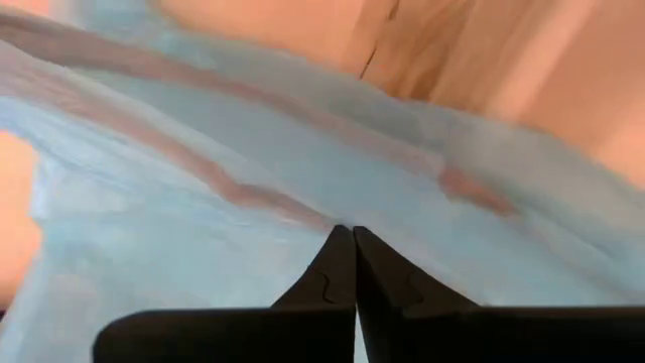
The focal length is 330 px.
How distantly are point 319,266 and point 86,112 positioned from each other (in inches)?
5.92

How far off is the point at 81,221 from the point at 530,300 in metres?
0.27

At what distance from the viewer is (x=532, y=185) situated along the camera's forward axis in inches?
6.56

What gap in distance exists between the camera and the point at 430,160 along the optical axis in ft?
0.54

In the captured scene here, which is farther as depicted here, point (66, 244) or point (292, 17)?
point (66, 244)

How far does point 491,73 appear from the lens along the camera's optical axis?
144 millimetres

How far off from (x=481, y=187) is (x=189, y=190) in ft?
0.50

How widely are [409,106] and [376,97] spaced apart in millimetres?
16

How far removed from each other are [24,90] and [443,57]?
19.4 centimetres

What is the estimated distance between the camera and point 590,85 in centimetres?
14.4

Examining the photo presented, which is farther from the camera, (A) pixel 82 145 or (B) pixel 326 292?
(A) pixel 82 145

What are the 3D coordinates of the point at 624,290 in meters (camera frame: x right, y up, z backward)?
(0.172, -0.061, -0.186)

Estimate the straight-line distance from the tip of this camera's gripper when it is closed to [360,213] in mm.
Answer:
67

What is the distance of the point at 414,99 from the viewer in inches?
5.94

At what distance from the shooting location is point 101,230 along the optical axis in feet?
0.62

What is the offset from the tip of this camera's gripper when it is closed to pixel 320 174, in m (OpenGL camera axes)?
(-0.012, 0.024, -0.059)

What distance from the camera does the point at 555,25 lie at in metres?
0.14

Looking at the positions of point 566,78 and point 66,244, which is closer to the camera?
point 566,78

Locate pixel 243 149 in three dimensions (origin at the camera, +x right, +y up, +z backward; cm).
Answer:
(-4.1, 1.8, -16.4)

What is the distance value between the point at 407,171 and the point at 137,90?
0.14 meters

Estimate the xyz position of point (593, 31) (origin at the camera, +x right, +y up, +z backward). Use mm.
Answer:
(112, 64, -135)

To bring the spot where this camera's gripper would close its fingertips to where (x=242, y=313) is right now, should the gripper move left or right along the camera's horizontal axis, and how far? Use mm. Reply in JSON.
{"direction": "left", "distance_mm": 19}

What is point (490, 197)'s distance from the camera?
0.17m

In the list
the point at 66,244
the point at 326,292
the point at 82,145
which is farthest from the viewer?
the point at 66,244

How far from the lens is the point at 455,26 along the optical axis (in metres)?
0.14

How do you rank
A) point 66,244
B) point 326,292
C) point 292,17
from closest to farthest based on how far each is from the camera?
point 326,292 < point 292,17 < point 66,244

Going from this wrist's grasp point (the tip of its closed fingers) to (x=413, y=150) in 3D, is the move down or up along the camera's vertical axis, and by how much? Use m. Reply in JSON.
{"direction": "up", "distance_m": 0.036}
